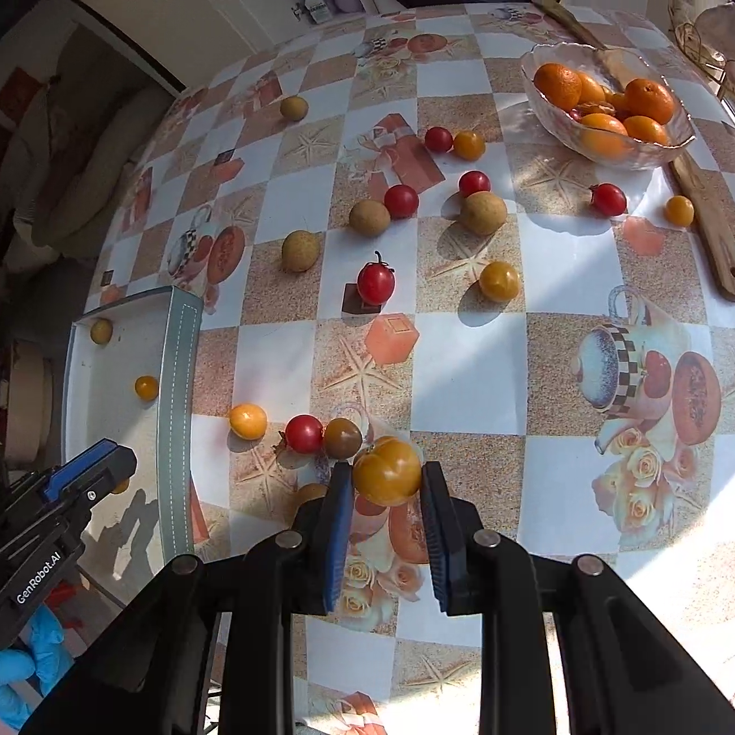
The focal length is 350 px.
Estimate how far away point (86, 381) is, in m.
0.294
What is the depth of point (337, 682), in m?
0.180
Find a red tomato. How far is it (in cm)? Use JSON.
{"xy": [304, 433], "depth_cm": 18.7}
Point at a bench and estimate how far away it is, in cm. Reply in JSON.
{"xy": [467, 373], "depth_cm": 18.3}
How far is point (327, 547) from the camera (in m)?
0.073
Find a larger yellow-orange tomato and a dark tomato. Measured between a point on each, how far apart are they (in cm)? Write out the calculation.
Larger yellow-orange tomato: at (387, 470), depth ≈ 11.0 cm
Dark tomato: at (342, 437), depth ≈ 18.1 cm
Difference across the image ≈ 2.3 cm
Depth difference = 18.1 - 11.0 = 7.1 cm
Total distance = sqrt(difference across the image^2 + depth difference^2) = sqrt(2.3^2 + 7.1^2) = 7.5 cm
